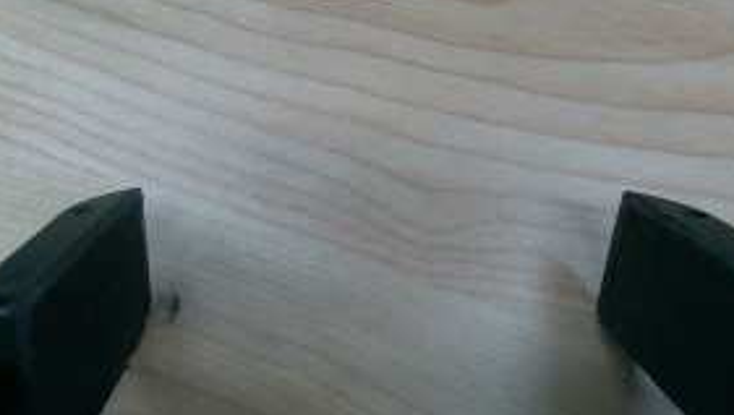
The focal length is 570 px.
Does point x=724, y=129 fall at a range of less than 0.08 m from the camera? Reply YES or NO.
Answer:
NO.
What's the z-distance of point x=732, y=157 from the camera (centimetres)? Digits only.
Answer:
12.5
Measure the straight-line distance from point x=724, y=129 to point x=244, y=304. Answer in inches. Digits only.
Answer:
4.2
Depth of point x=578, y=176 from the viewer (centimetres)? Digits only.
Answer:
12.0
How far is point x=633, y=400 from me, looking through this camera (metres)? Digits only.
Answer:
0.101
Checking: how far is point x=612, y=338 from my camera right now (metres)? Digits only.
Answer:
0.105
